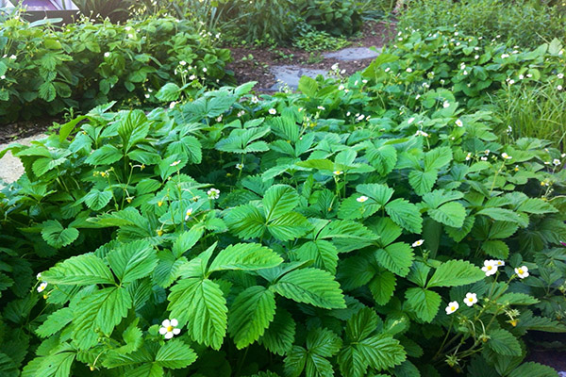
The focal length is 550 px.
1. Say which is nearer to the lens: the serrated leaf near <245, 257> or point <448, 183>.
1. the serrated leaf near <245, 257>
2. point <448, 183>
1. the serrated leaf near <245, 257>
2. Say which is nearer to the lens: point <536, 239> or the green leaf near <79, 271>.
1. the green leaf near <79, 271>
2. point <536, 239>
1. the green leaf near <79, 271>
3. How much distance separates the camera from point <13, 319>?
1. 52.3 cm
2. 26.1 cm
1. 52.3 cm
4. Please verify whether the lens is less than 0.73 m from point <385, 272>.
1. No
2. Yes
2. Yes
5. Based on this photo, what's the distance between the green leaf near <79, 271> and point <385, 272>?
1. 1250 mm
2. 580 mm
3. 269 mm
3. 269 mm
